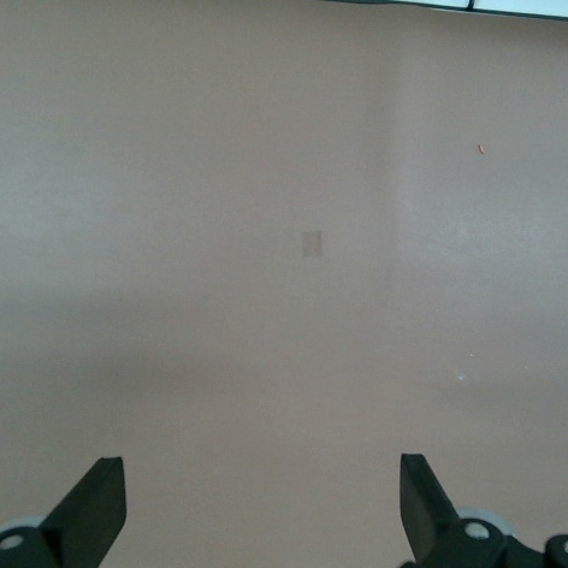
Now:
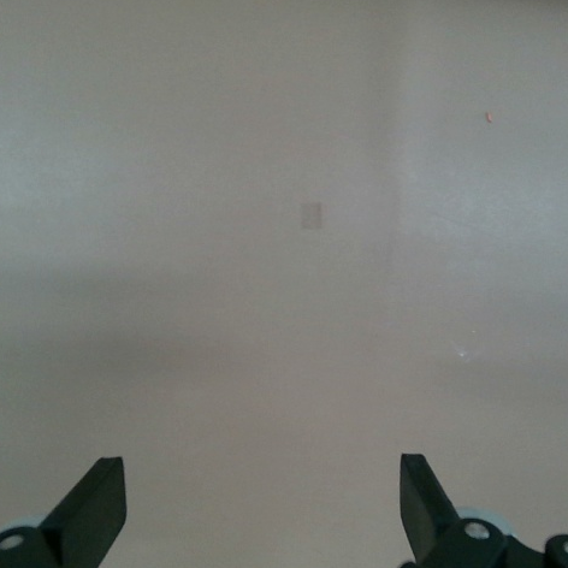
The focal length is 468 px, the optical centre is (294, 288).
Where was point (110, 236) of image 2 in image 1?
[118, 265]
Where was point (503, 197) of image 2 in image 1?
[497, 225]
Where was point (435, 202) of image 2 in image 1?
[431, 230]
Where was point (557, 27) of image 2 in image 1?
[543, 64]
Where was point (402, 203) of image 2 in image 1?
[399, 232]
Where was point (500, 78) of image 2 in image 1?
[490, 112]
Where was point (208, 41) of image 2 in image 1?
[213, 80]
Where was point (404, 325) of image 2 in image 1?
[404, 349]
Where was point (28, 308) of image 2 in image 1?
[38, 335]
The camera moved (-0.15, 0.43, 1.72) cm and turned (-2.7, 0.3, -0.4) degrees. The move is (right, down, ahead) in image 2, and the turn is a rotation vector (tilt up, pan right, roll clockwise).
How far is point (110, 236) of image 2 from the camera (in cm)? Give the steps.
Match in image 1: (118, 265)
Lens distortion: small
With the camera's turn undone = (118, 265) rotated by (2.7, -0.3, 0.4) degrees = (115, 242)
Shift in y = 242 - 236 = 6 px, too small to triangulate
Depth by eye: about 53.5 cm
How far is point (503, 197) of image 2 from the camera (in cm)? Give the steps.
Match in image 1: (497, 225)
Lens distortion: small
With the camera's turn undone = (497, 225) rotated by (2.7, -0.3, 0.4) degrees = (496, 204)
Shift in x = 496 - 503 = -7 px, too small to triangulate
Depth by eye: about 54.2 cm
